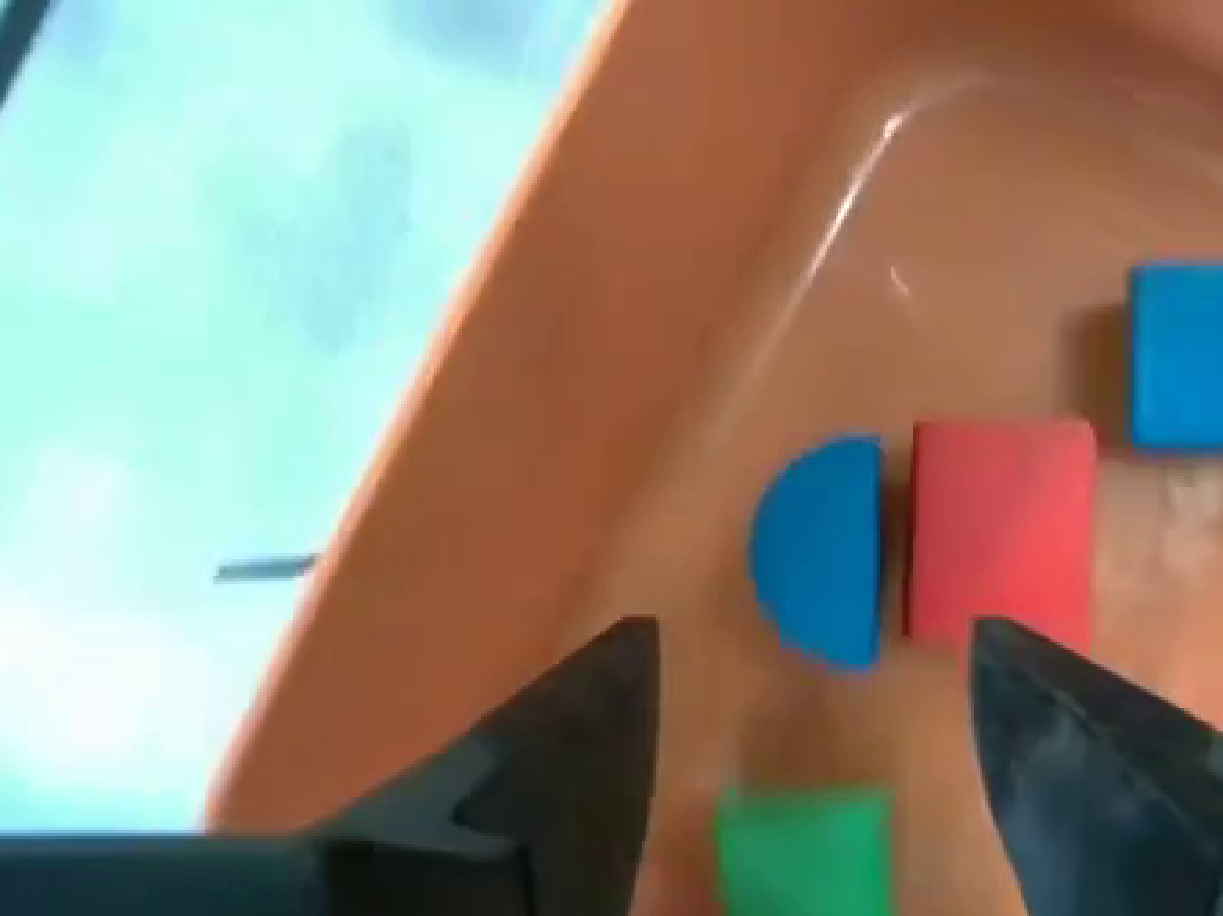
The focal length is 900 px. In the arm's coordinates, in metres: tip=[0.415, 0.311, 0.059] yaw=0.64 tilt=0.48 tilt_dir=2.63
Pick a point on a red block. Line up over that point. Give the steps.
Red block: pixel (1003, 471)
Going straight down, the gripper lands at: (844, 649)
Offset right in the image ~ 0.023 m
Offset up in the image ~ 0.026 m
Image right, in the arm's axes = (cos(yaw), sin(yaw)) = (cos(0.64), sin(0.64)) = (0.802, 0.597)
Image up, in the arm's axes = (-sin(yaw), cos(yaw)) = (-0.597, 0.802)
Move = offset right * image right + offset up * image up = 0.023 * (0.802, 0.597) + 0.026 * (-0.597, 0.802) = (0.003, 0.035) m
Goal = tip + move = (0.415, 0.311) + (0.003, 0.035) = (0.418, 0.346) m
Distance to move = sqrt(0.003**2 + 0.035**2) = 0.035 m
Lined up already (within 0.02 m)? 0.035 >= 0.02, so no
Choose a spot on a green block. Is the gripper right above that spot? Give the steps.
Green block: pixel (801, 839)
Going straight down, the gripper lands at: (844, 649)
Offset right in the image ~ -0.007 m
Offset up in the image ~ -0.028 m
Image right, in the arm's axes = (cos(yaw), sin(yaw)) = (cos(0.64), sin(0.64)) = (0.802, 0.597)
Image up, in the arm's axes = (-sin(yaw), cos(yaw)) = (-0.597, 0.802)
Move = offset right * image right + offset up * image up = -0.007 * (0.802, 0.597) + (-0.028) * (-0.597, 0.802) = (0.011, -0.027) m
Goal = tip + move = (0.415, 0.311) + (0.011, -0.027) = (0.426, 0.284) m
Distance to move = sqrt(0.011**2 + (-0.027)**2) = 0.029 m
Lined up (within 0.02 m)? 0.029 >= 0.02, so no
